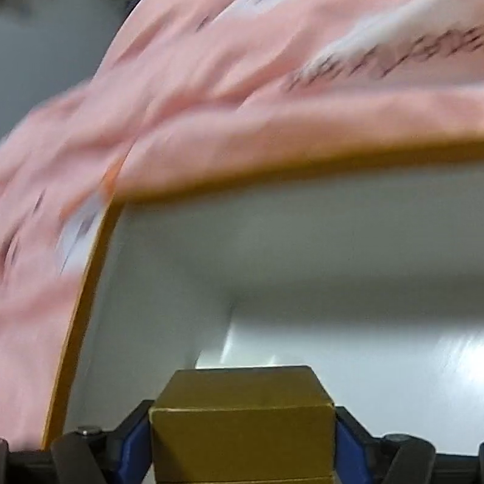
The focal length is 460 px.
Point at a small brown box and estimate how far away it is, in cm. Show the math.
Location: (221, 424)
Edges: (151, 427), (334, 421)
Span in pixels = √((334 - 151)² + (427 - 421)²) = 183 px
Real span ≈ 5.1 cm
Depth = focal length · real span / span in pixels = 460 · 5.1 / 183 = 12.8 cm
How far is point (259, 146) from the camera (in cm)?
29.3
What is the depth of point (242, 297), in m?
0.28
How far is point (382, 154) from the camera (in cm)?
14.0
